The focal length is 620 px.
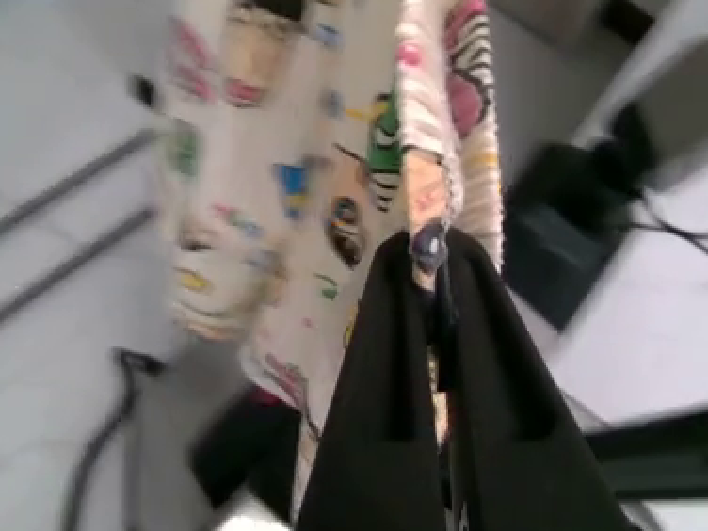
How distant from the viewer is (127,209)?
46.55 inches

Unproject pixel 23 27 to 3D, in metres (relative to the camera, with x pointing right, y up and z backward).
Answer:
(-0.717, 0.518, -1.340)

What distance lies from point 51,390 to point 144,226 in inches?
13.22

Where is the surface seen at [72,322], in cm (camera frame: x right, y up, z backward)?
(-48.4, -10.0, -106.5)

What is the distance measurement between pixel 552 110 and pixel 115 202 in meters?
1.022

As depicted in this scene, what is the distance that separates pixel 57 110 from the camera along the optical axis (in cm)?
125.9

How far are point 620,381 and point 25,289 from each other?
3.405ft

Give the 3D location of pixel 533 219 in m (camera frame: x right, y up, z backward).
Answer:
(0.196, 0.049, -0.653)

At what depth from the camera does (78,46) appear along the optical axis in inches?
52.93

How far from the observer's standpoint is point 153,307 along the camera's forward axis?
1.100 metres

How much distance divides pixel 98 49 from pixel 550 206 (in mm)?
1116

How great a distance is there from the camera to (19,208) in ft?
3.763

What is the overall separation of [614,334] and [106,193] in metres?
0.975

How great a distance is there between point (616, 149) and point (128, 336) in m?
0.841

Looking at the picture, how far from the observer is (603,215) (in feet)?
2.078

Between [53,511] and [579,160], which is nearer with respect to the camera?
[579,160]

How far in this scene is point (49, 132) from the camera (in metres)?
1.234

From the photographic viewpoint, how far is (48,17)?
1.366 meters

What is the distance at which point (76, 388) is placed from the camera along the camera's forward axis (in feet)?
3.332
